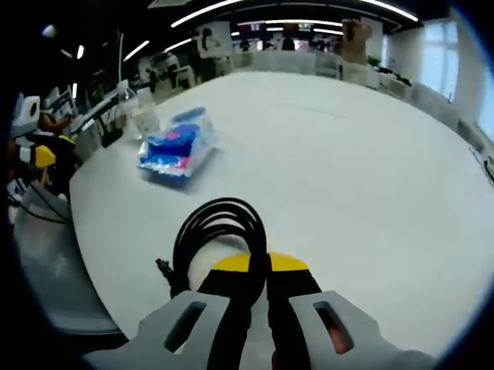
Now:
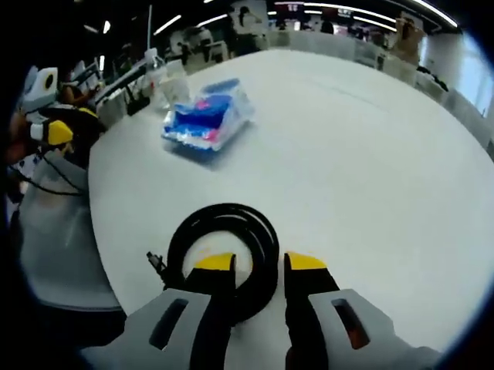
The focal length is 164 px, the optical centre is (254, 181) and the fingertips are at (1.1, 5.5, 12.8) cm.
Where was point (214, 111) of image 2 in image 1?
[183, 140]
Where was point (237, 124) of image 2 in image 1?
[204, 151]
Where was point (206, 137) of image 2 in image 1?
[178, 165]
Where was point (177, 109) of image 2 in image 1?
[150, 140]
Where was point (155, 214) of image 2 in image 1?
[140, 238]
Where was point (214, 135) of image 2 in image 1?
[185, 163]
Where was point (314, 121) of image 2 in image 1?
[276, 139]
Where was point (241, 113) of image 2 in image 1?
[208, 141]
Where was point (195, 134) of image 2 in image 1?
[168, 163]
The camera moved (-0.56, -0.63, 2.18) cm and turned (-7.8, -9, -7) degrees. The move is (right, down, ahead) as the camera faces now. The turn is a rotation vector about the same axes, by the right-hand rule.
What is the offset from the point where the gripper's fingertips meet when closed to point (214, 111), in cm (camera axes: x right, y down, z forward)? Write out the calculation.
Same point in image 1: (183, 140)
Lens distortion: small
Without the rotation = (183, 140) rotated by (7.8, 9, 7) degrees = (216, 111)
Disparity in x = 216 − 214 = 2 px, too small to triangulate
Depth by eye ≈ 20.2 cm
Right of the camera ≈ -5.4 cm
Down from the camera ≈ -9.4 cm
Offset = (right, down, depth) − fingertips = (-5.4, -9.4, 20.2) − (1.1, 5.5, 12.8) = (-6.5, -14.9, 7.4) cm
If I closed now, would that point be between the fingertips? no
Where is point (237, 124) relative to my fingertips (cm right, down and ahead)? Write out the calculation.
Same point in image 1: (204, 151)
Lens distortion: small
Without the rotation = (204, 151) rotated by (7.8, 9, 7) degrees = (235, 124)
Disparity in x = 235 − 237 = -2 px, too small to triangulate
Depth by eye ≈ 21.2 cm
Right of the camera ≈ -2.3 cm
Down from the camera ≈ -7.7 cm
Offset = (right, down, depth) − fingertips = (-2.3, -7.7, 21.2) − (1.1, 5.5, 12.8) = (-3.4, -13.2, 8.4) cm
If I closed now, would that point be between the fingertips? no
